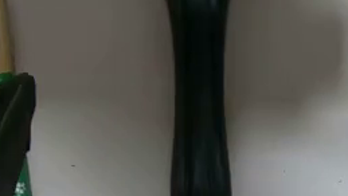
the black spoon at <196, 59> depth (mm) ... 150
the spot at <258, 135> camera depth (mm) ... 174
depth reading for the spot at <313, 129> (mm) ... 173
viewer distance to the spot at <201, 192> (mm) ... 156
